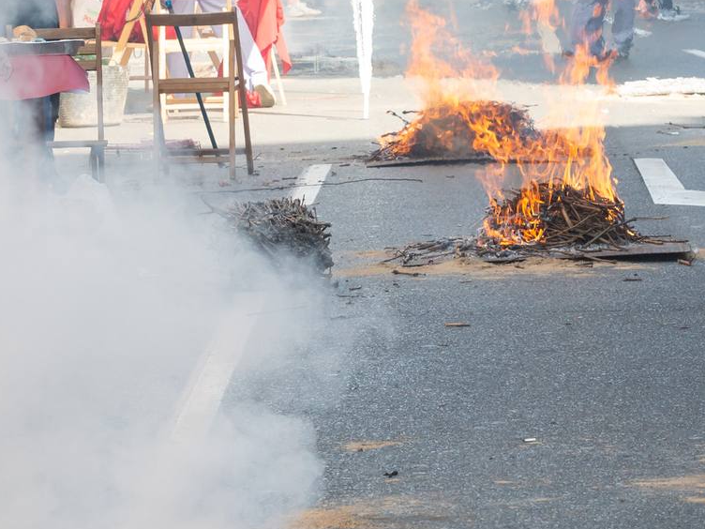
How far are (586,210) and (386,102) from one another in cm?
672

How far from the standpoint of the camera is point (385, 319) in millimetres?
8475

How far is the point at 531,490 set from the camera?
19.6 ft

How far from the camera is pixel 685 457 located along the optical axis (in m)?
6.28

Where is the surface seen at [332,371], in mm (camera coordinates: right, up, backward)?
(-68, -373, -7576)

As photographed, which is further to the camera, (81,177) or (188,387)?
(81,177)

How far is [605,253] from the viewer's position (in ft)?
31.4

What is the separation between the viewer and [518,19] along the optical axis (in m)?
23.5

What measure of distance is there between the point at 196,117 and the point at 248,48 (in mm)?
743

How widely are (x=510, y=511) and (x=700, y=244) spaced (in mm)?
4362

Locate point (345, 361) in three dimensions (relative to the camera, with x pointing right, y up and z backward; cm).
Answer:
(-2, -34, -773)

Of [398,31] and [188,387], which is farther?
[398,31]

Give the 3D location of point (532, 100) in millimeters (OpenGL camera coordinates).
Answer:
(1320, 1198, -15844)

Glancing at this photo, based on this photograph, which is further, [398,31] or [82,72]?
[398,31]

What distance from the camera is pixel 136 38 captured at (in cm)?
1614

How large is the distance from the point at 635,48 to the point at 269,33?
4.63m

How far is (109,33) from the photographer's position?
15371mm

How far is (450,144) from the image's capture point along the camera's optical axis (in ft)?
41.9

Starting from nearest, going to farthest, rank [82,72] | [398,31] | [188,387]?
[188,387] → [82,72] → [398,31]

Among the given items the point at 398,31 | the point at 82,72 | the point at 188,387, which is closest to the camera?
the point at 188,387

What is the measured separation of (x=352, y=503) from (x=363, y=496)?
8 cm

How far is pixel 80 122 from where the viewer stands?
1531cm

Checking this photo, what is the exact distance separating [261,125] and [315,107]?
41.6 inches
